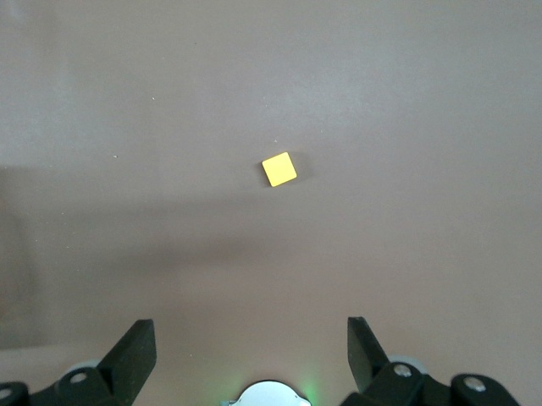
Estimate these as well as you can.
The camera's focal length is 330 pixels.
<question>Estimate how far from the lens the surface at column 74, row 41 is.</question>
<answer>approx. 60.0 centimeters</answer>
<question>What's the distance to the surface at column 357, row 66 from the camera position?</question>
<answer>approx. 60.5 centimeters</answer>
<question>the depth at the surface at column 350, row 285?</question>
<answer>approx. 68.9 centimeters</answer>
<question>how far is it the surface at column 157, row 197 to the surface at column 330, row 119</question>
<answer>approx. 37.4 centimeters</answer>
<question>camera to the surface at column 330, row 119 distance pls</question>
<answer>approx. 62.4 centimeters</answer>
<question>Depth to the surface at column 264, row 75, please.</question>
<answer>approx. 61.0 centimeters</answer>
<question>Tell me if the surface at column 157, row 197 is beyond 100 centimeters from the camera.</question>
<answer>no</answer>
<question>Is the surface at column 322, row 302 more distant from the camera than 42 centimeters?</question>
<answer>yes</answer>
